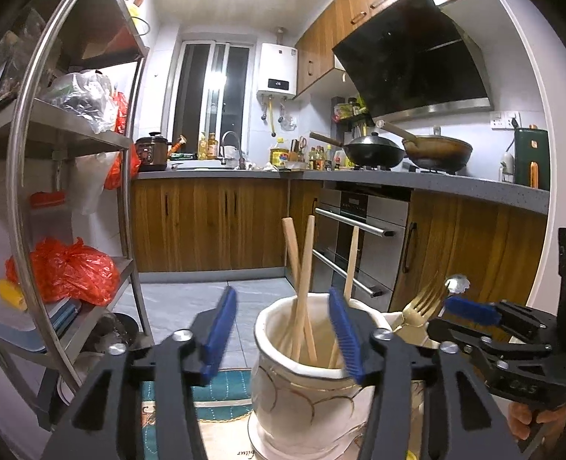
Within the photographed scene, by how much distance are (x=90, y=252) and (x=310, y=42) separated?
208.1cm

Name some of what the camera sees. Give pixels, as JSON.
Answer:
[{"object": "mat", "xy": [246, 453]}]

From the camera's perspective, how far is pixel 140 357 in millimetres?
67

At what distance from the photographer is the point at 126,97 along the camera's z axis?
1147mm

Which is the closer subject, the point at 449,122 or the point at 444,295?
the point at 444,295

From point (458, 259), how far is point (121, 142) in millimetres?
997

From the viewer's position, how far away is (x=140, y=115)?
4.832 ft

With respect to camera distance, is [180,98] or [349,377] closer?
[349,377]

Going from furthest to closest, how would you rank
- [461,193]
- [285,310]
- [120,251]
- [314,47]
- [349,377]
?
[314,47] → [120,251] → [461,193] → [285,310] → [349,377]

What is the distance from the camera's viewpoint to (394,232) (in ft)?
2.160

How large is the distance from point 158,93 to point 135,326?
179.2cm

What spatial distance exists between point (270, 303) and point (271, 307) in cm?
129.3

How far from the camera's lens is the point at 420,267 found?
21.76 inches

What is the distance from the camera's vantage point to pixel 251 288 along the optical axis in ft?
5.060

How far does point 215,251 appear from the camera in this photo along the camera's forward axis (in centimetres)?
152.9

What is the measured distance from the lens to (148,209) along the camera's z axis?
4.336 ft

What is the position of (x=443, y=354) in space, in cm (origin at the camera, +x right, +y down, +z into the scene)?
(6.0, 4.6, 6.0)

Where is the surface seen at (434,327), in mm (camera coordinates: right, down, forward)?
(110, 70, 128)
